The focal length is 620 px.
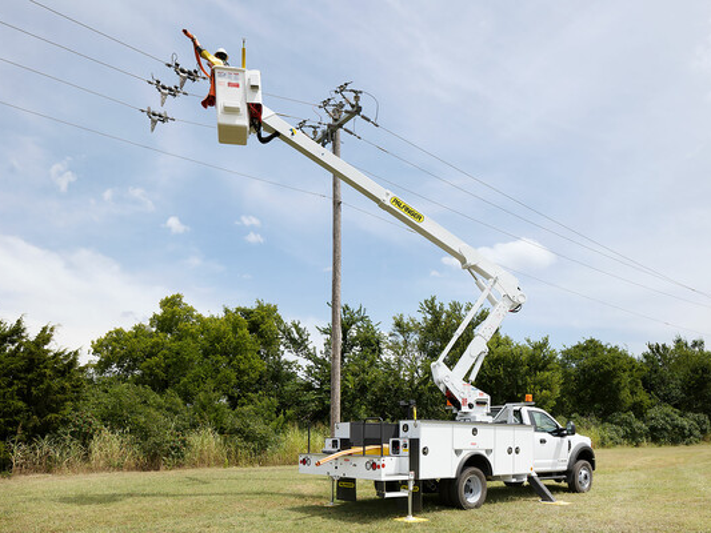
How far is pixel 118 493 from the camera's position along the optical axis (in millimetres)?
11769

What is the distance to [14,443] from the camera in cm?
1573

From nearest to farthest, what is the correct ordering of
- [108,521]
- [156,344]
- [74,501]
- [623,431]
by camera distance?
[108,521] → [74,501] → [623,431] → [156,344]

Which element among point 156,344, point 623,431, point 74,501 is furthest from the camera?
point 156,344

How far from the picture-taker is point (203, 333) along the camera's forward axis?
35.8 metres

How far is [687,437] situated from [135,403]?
29417mm

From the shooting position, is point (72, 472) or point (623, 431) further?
point (623, 431)

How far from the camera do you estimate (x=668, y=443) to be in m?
33.0

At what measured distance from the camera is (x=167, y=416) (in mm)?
18565

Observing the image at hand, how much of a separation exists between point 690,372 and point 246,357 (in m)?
27.2

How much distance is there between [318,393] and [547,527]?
1860 cm

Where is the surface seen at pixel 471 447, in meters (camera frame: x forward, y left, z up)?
(10.39, -1.94, -3.03)

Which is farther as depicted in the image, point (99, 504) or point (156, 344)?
point (156, 344)

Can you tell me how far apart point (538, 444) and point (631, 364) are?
985 inches

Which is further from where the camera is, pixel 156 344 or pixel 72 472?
pixel 156 344

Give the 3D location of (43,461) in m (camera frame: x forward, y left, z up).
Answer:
(15.82, 7.82, -4.90)

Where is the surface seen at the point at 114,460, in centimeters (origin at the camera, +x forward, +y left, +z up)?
(1636, 627, -504)

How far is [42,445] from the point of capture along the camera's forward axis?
16.0m

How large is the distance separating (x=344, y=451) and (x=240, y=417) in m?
10.1

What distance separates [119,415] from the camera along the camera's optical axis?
17906 mm

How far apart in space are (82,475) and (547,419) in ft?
36.2

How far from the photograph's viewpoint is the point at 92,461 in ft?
53.0

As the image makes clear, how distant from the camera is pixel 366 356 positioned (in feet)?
84.7
